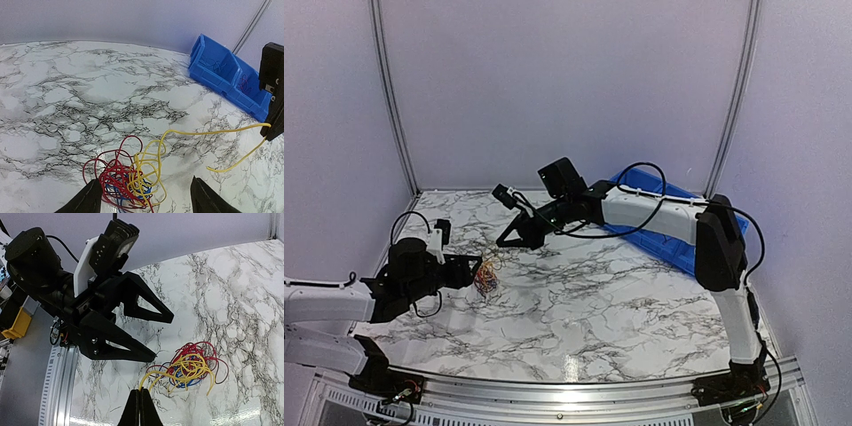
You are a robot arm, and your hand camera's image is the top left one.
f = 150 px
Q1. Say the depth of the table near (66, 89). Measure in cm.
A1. 27.6 cm

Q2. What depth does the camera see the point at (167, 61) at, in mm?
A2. 493 mm

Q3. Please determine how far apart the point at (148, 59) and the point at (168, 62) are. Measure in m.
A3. 0.082 m

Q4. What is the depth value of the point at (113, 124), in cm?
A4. 26.1 cm

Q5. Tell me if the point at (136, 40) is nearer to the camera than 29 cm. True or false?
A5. False

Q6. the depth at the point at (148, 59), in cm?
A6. 45.9 cm

